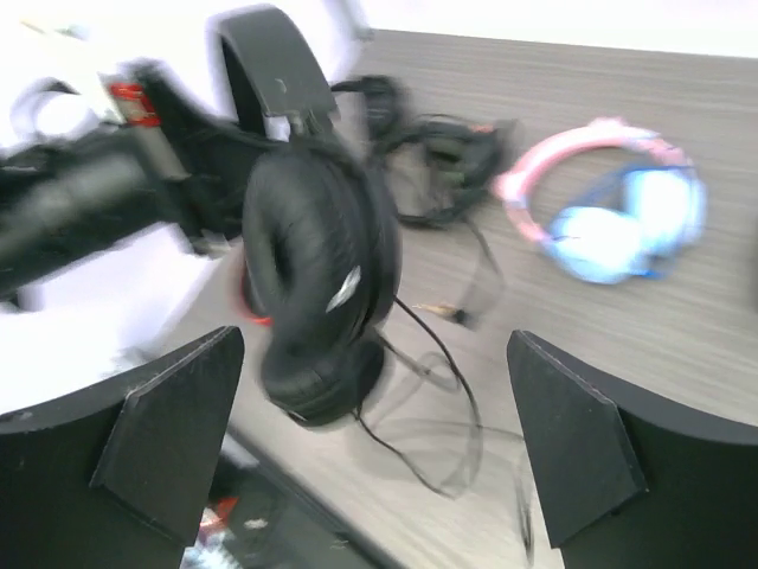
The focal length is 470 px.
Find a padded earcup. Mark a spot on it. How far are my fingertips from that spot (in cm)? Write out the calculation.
Where the fingertips would meet: pixel (372, 340), depth ≈ 14.9 cm
Padded earcup: pixel (320, 391), depth ≈ 21.6 cm
Ahead = object depth - fingertip depth = 21.6 - 14.9 = 6.7 cm
Right of the fingertips ≈ -2.5 cm
Down from the fingertips ≈ 3.2 cm
Total distance = sqrt(ahead^2 + right^2 + down^2) = sqrt(6.7^2 + (-2.5)^2 + 3.2^2) = 7.8 cm
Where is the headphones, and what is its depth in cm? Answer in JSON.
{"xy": [604, 245], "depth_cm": 45.7}
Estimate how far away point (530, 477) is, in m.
0.46
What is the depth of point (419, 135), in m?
0.62
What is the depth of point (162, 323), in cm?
81.3
